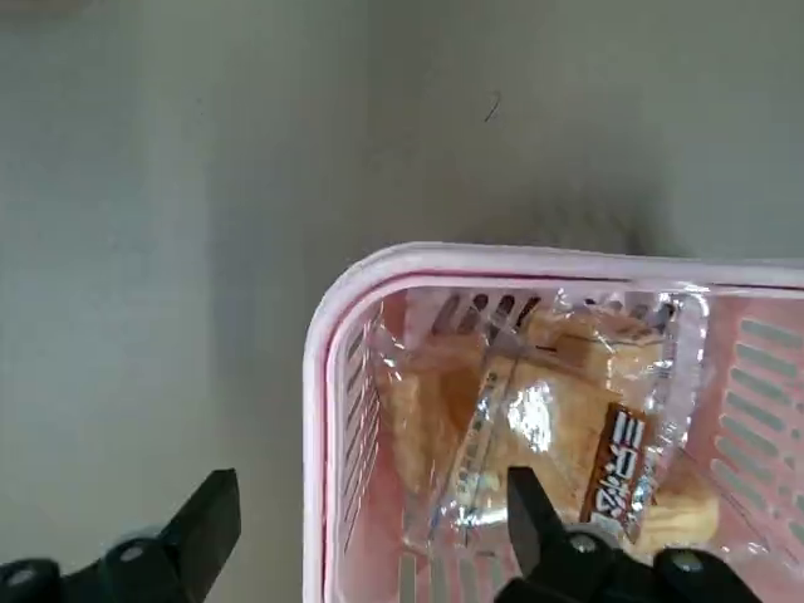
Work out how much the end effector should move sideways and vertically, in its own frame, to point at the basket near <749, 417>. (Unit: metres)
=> right by 0.218 m; down by 0.031 m
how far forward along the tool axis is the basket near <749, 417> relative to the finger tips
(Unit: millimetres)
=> approx. 136 mm
